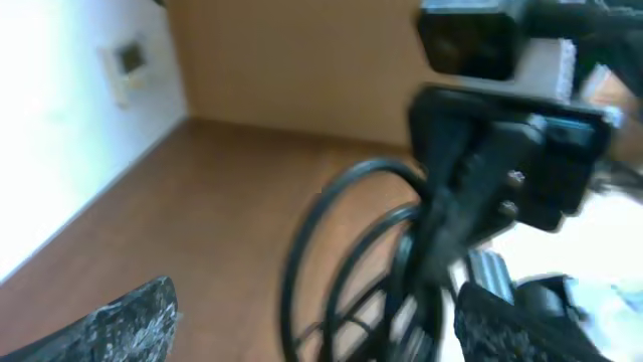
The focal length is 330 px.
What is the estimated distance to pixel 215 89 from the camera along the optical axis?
2.987 ft

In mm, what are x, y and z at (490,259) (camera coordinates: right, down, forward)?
(300, 139, 576)

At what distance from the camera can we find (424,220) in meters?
0.150

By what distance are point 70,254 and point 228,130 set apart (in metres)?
0.479

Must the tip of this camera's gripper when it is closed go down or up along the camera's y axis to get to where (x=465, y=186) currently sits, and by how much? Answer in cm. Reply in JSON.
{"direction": "up", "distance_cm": 3.1}

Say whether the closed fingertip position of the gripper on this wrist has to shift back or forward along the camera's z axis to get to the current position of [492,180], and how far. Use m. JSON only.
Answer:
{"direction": "forward", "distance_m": 0.053}

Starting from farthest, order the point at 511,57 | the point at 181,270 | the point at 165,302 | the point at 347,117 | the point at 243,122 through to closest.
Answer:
the point at 243,122 > the point at 347,117 > the point at 181,270 > the point at 511,57 > the point at 165,302

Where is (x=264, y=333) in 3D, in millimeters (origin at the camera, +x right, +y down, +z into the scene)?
(-83, 219, 469)

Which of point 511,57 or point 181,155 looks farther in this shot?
point 181,155

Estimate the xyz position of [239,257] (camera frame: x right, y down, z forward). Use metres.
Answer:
(-0.145, 0.134, 0.572)

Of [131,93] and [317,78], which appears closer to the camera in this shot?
[131,93]

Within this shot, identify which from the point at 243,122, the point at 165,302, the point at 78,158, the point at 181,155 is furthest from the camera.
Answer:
the point at 243,122

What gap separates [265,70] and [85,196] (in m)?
0.496

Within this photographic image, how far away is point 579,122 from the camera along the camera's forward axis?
153 mm

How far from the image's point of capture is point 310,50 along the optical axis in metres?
0.787

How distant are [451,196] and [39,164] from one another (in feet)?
2.196

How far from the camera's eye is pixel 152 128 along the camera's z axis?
820 millimetres

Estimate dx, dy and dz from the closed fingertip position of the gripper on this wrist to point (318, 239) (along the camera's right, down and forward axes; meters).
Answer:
(-0.005, 0.075, 0.517)

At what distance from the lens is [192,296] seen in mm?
511

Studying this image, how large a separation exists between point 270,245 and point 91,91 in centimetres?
46.1

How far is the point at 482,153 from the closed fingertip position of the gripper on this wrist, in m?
0.106

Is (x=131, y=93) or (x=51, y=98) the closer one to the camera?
(x=51, y=98)

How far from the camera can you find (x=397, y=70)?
2.536 feet

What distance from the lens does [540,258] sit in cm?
59.9

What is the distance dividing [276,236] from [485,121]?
0.502 meters

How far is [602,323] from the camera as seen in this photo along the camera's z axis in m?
0.308
